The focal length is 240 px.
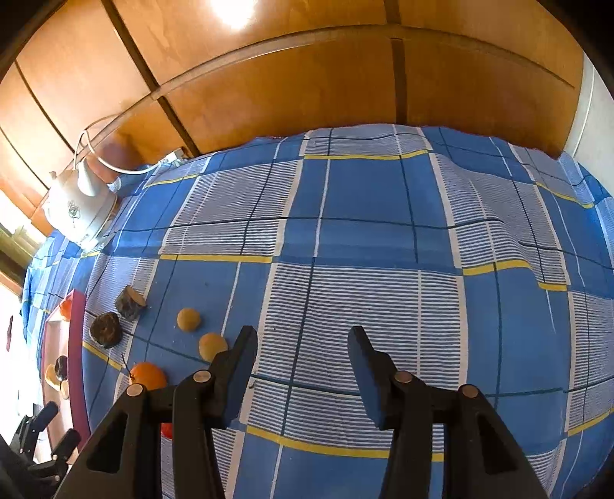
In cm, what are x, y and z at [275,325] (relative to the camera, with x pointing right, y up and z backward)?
(-2.3, -4.9, -19.7)

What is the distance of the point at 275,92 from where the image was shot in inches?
11.32

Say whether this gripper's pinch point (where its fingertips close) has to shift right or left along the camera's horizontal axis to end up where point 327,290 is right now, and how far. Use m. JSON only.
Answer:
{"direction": "right", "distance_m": 0.020}

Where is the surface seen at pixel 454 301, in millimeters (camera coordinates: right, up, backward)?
(128, -28, -168)

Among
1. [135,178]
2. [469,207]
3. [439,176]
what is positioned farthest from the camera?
[135,178]

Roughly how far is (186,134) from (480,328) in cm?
53.7

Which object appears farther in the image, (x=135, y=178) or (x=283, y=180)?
(x=135, y=178)

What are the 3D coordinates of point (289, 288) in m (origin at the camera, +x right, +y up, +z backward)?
(-0.011, -0.018, -0.210)

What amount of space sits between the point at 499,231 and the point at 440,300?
9.7 cm

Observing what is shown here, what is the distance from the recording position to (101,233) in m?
0.361

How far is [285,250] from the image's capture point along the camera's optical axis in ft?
0.754

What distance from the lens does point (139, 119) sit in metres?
0.316

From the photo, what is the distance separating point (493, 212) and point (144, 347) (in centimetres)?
40.6

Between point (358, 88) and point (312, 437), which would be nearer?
point (312, 437)

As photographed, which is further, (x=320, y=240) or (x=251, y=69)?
(x=251, y=69)

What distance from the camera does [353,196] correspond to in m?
0.244

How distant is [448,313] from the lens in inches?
6.52

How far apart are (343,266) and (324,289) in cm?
2.7

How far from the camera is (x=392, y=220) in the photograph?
0.716 ft

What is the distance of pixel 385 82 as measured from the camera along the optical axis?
0.247m

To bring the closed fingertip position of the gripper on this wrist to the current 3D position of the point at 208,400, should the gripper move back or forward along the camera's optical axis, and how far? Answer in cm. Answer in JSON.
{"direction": "back", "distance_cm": 6.3}

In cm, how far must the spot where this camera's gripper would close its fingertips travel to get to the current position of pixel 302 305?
7.1

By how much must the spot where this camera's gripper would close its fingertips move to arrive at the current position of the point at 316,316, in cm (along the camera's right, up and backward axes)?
(1.0, -0.3, -6.3)

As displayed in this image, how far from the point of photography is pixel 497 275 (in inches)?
6.17

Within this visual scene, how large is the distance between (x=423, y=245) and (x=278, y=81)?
12.01 inches

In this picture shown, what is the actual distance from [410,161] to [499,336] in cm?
21.8

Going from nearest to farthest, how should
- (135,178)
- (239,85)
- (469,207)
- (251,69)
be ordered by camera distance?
1. (469,207)
2. (251,69)
3. (239,85)
4. (135,178)
